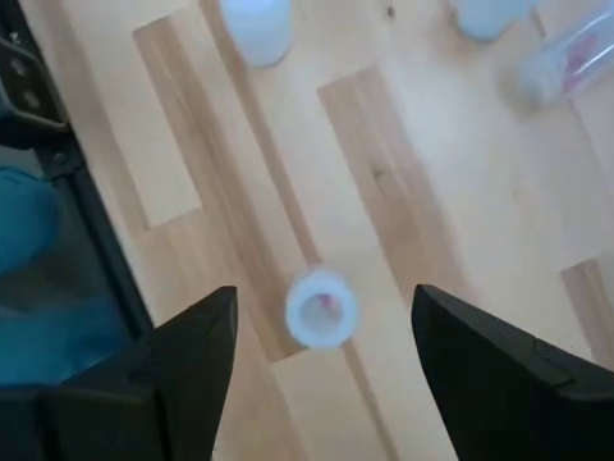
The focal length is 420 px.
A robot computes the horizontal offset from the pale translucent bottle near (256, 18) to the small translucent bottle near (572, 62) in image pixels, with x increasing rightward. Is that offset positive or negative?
positive
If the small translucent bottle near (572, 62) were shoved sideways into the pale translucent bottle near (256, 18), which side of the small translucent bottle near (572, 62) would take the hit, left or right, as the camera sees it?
left
